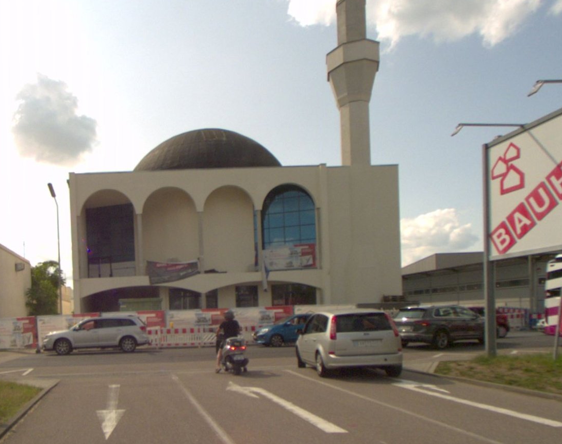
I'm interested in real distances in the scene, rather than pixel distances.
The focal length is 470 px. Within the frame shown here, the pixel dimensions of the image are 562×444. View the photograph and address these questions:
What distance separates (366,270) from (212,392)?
27293 mm

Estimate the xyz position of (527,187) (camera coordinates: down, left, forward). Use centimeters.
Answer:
(-58, -516, 1312)

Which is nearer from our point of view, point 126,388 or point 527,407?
point 527,407

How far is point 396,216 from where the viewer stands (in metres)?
38.1

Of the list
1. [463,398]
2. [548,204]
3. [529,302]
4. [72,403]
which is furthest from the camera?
[529,302]

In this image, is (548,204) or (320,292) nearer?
(548,204)

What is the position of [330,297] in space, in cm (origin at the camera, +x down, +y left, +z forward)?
(528, -312, 3476)

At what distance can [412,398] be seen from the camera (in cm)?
940

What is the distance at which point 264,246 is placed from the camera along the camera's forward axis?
119 ft

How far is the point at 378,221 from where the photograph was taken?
37639 mm

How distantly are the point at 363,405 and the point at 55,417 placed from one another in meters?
5.43

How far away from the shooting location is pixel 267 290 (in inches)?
1330

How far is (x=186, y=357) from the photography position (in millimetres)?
17491

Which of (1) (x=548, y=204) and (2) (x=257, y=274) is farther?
(2) (x=257, y=274)

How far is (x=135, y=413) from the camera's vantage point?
7.40m

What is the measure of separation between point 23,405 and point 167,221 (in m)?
28.5

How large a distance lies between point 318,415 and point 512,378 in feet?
18.6

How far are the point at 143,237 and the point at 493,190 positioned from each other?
903 inches

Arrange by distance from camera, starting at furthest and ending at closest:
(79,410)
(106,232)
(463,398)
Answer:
(106,232) > (463,398) > (79,410)

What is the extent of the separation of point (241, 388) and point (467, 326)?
12688 mm

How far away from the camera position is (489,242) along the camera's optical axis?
13954mm

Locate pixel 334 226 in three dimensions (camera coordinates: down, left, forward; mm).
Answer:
(447, -3286, 36638)

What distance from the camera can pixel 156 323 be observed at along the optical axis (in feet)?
79.4
